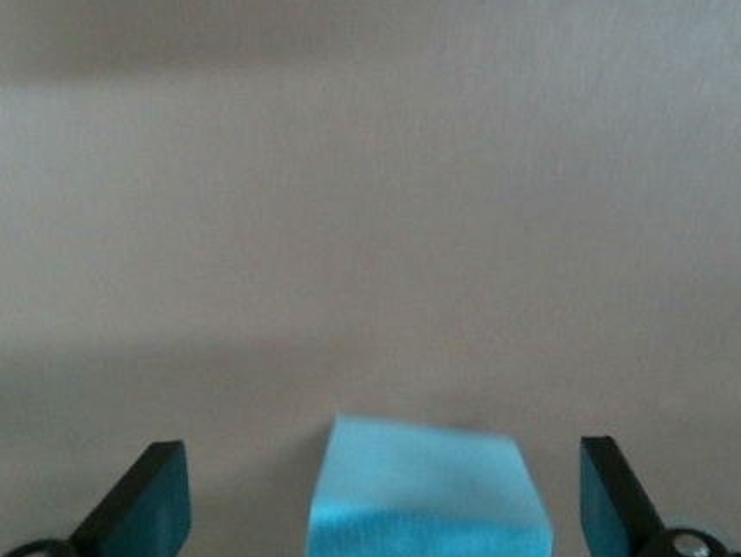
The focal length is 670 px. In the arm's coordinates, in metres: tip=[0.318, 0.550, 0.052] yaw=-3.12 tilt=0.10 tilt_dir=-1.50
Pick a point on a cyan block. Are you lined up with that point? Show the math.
Cyan block: pixel (428, 521)
Where the gripper would land: (398, 383)
Error right in the picture: about 0.011 m
Error up in the picture: about -0.015 m
Picture right, in the arm's axes = (cos(yaw), sin(yaw)) = (cos(-3.12), sin(-3.12)) = (-1.000, -0.022)
Picture up, in the arm's axes = (-sin(yaw), cos(yaw)) = (0.022, -1.000)
Move = error right * picture right + error up * picture up = 0.011 * (-1.000, -0.022) + (-0.015) * (0.022, -1.000) = (-0.011, 0.015) m
Target = tip + move = (0.318, 0.550) + (-0.011, 0.015) = (0.307, 0.565) m
Length of the move = sqrt((-0.011)^2 + 0.015^2) = 0.019 m
Lined up (within 0.02 m)? 0.019 < 0.02, so yes
